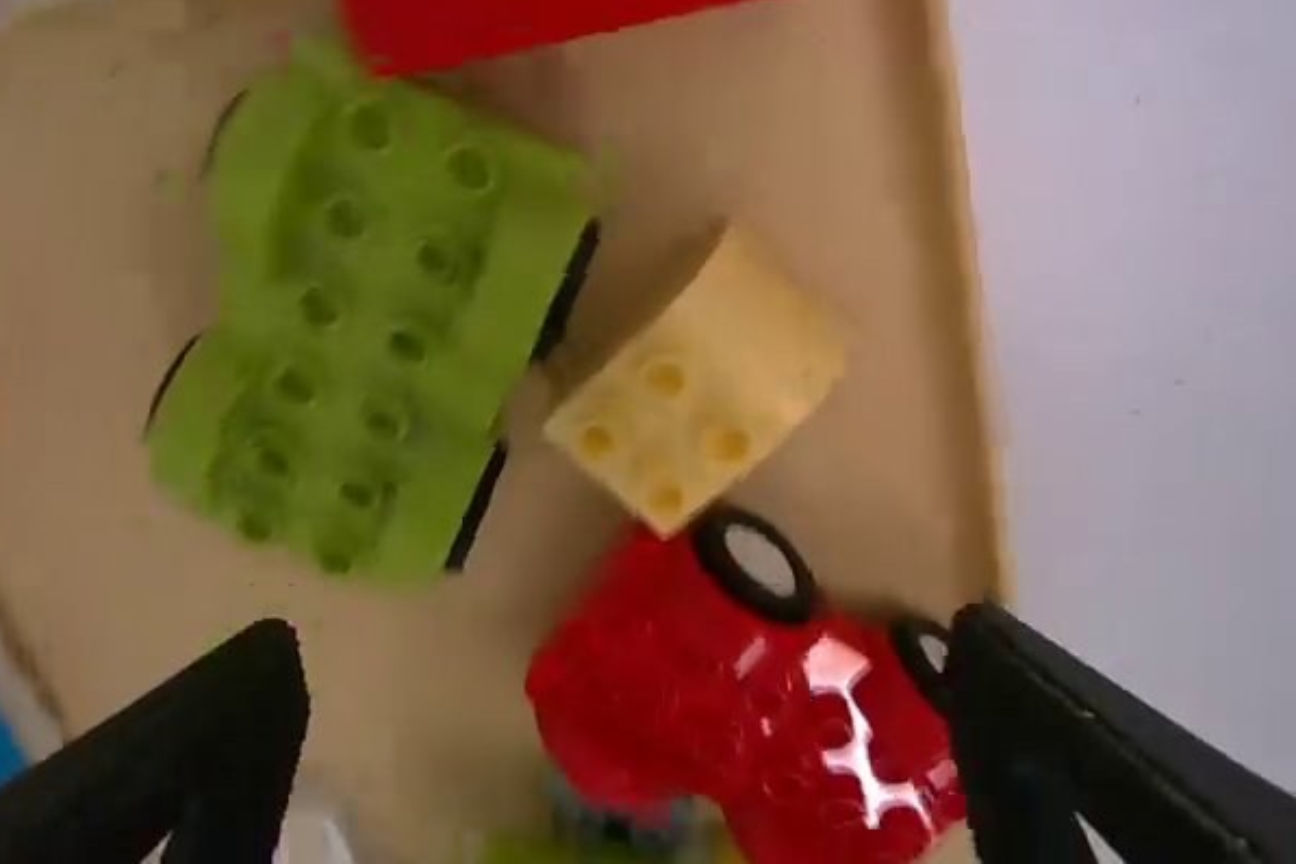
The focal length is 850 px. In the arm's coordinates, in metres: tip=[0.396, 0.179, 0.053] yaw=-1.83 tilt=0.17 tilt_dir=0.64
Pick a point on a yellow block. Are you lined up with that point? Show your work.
Yellow block: pixel (700, 383)
Where the gripper would land: (667, 442)
Error right in the image ≈ 0.005 m
Error up in the image ≈ 0.011 m
Image right, in the arm's axes = (cos(yaw), sin(yaw)) = (cos(-1.83), sin(-1.83)) = (-0.256, -0.967)
Image up, in the arm's axes = (-sin(yaw), cos(yaw)) = (0.967, -0.256)
Move = error right × image right + error up × image up = 0.005 × (-0.256, -0.967) + 0.011 × (0.967, -0.256) = (0.009, -0.008) m
Target = tip + move = (0.396, 0.179) + (0.009, -0.008) = (0.405, 0.171) m
Length of the move = √(0.009² + (-0.008)²) = 0.012 m
Lined up (within 0.02 m)? 0.012 < 0.02, so yes
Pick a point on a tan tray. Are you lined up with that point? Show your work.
Tan tray: pixel (960, 257)
Where the gripper would land: (667, 442)
Error right in the image ≈ 0.049 m
Error up in the image ≈ 0.029 m
Image right, in the arm's axes = (cos(yaw), sin(yaw)) = (cos(-1.83), sin(-1.83)) = (-0.256, -0.967)
Image up, in the arm's axes = (-sin(yaw), cos(yaw)) = (0.967, -0.256)
Move = error right × image right + error up × image up = 0.049 × (-0.256, -0.967) + 0.029 × (0.967, -0.256) = (0.015, -0.055) m
Target = tip + move = (0.396, 0.179) + (0.015, -0.055) = (0.411, 0.124) m
Length of the move = √(0.015² + (-0.055)²) = 0.057 m
Lined up (within 0.02 m)? 0.057 ≥ 0.02, so no
